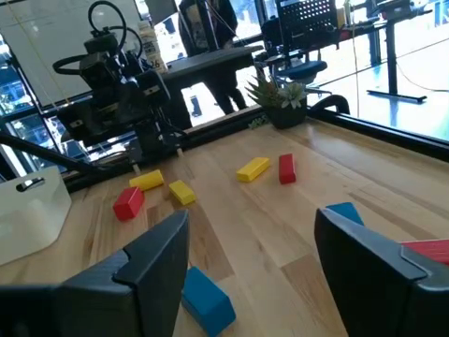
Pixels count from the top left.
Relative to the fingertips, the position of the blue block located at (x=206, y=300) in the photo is lower.
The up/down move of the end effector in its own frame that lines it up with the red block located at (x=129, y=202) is 17.0 centimeters down.
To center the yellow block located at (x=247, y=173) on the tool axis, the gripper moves 2.3 centimeters to the right and 13.0 centimeters down.
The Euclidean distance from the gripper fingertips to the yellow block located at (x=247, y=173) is 40.2 centimeters.
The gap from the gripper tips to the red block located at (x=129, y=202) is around 42.6 centimeters.
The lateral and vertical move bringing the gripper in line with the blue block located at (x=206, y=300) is 2.9 centimeters to the left and 14.8 centimeters down.
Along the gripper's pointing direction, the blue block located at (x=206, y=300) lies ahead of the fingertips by 11.5 centimeters.
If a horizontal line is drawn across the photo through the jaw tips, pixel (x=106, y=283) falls below it.
